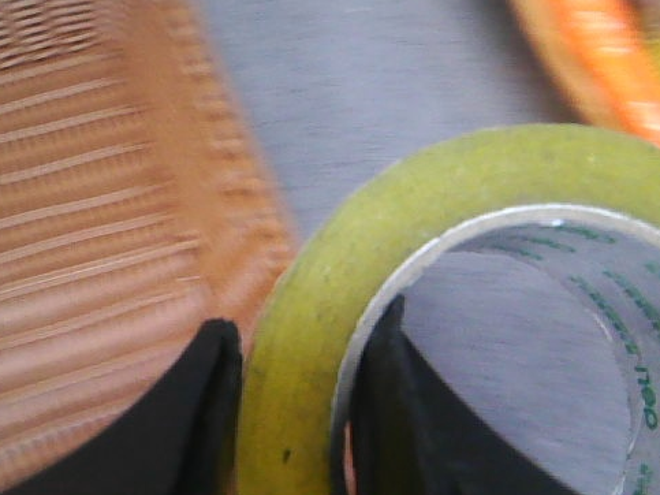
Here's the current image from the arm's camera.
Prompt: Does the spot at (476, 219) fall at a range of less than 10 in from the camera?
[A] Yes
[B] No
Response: [A] Yes

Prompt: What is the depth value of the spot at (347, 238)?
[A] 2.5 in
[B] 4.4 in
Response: [B] 4.4 in

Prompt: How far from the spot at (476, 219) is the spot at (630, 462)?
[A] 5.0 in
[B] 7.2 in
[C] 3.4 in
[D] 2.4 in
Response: [C] 3.4 in

